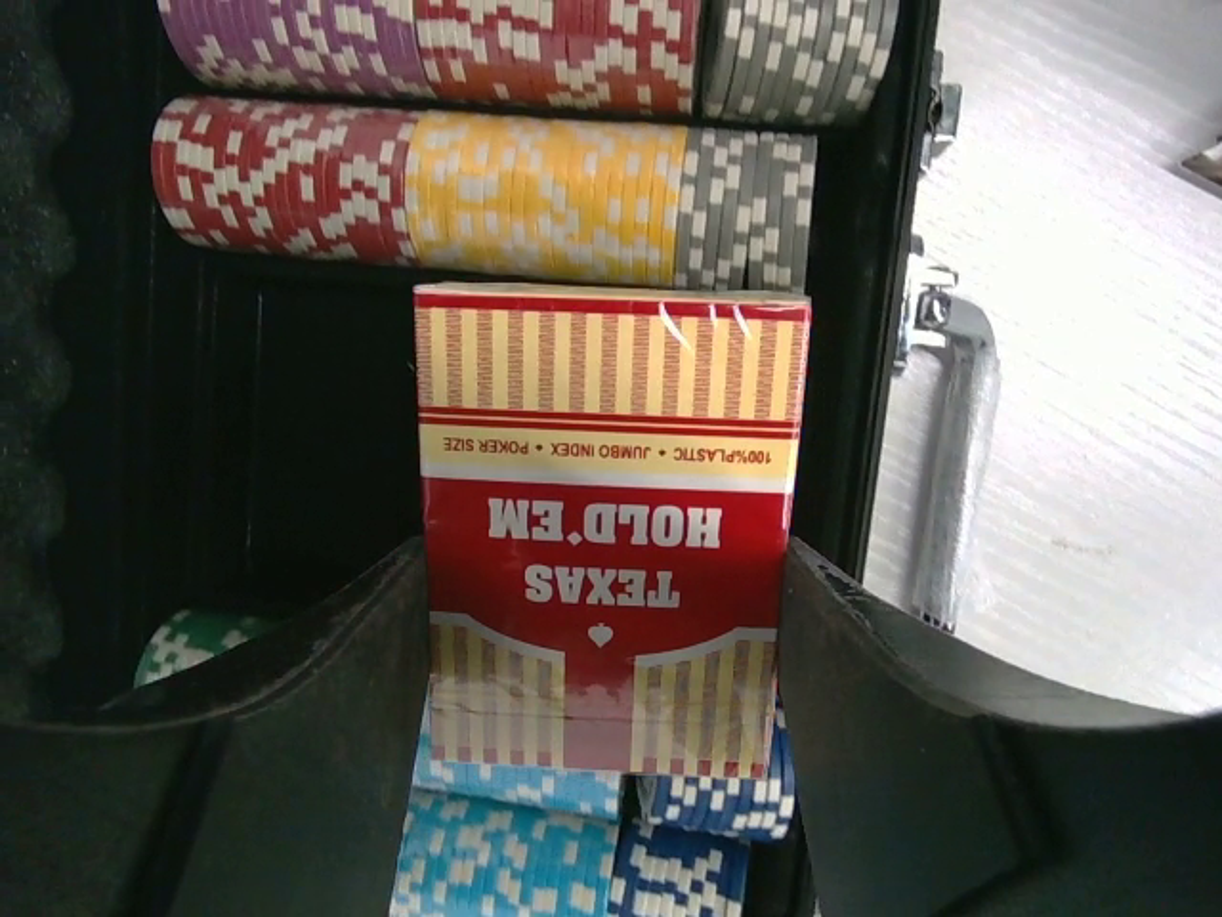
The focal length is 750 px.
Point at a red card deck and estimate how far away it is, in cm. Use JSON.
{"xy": [608, 430], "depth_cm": 12.5}
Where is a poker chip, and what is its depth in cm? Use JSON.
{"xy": [680, 874], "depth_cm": 19.7}
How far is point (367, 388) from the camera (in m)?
0.225
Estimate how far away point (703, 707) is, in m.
0.137
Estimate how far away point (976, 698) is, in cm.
6.9
